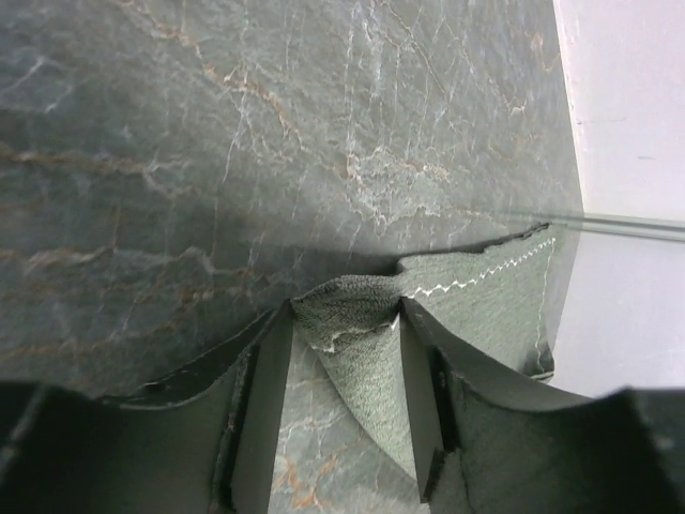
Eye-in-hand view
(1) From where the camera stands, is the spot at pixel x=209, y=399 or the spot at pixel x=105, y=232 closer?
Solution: The spot at pixel x=209, y=399 is closer.
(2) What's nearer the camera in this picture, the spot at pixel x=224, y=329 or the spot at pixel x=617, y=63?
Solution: The spot at pixel x=224, y=329 is the nearer one.
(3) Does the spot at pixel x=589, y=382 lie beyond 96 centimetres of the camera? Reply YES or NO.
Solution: NO
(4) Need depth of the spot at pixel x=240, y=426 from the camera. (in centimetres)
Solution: Roughly 8.4 centimetres.
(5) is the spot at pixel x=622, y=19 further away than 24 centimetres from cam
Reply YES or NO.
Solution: YES
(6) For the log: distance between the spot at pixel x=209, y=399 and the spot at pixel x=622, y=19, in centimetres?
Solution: That's roughly 47.5 centimetres.
